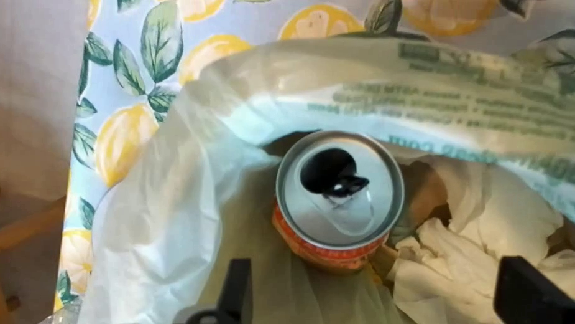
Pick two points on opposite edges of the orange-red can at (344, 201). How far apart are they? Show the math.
Real span ≈ 5.0 cm
Opposite edges: (276, 179), (398, 219)
Span in pixels = √((398 - 276)² + (219 - 179)²) = 128 px
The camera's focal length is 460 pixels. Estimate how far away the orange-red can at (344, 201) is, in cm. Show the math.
Depth = focal length × real span / span in pixels = 460 × 5.0 / 128 = 18.0 cm
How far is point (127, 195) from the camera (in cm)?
14.7
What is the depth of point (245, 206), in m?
0.192
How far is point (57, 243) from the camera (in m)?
1.408
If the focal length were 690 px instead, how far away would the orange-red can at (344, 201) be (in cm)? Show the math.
Depth = focal length × real span / span in pixels = 690 × 5.0 / 128 = 27.0 cm
